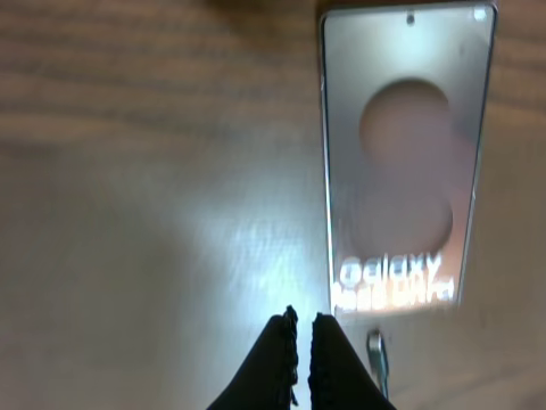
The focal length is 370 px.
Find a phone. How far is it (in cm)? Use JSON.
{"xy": [407, 52], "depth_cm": 15.5}
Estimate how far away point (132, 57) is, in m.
0.153
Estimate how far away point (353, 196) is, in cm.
18.2
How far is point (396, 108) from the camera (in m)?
0.166
